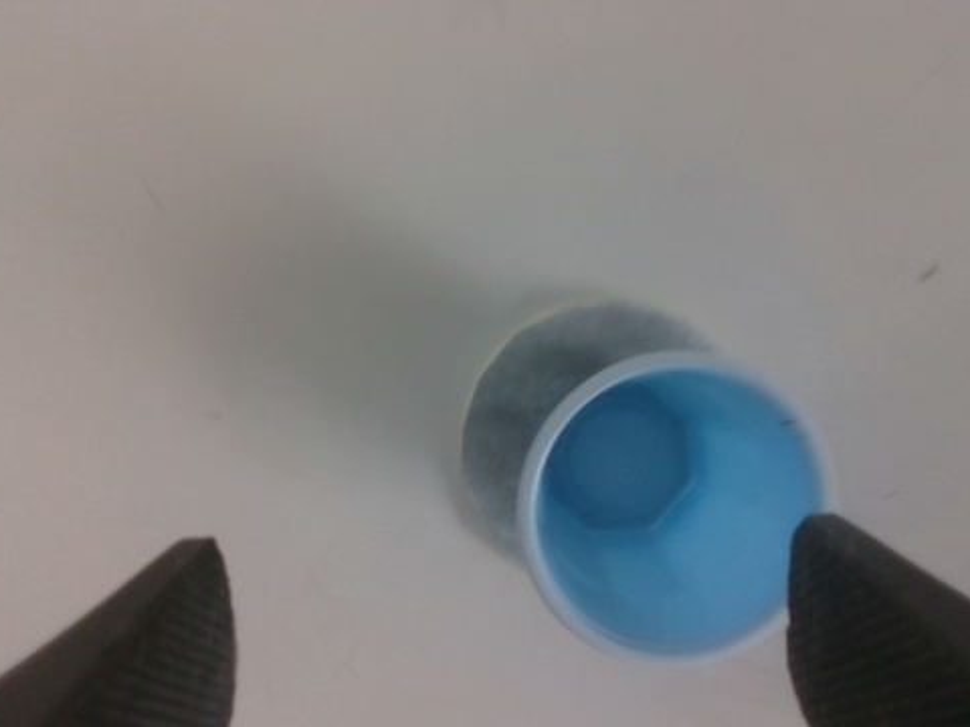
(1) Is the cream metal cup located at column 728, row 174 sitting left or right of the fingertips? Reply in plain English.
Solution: I'd need a view that shows the cream metal cup, and this one doesn't.
(2) Find the cup and give the pixel.
Solution: column 675, row 503
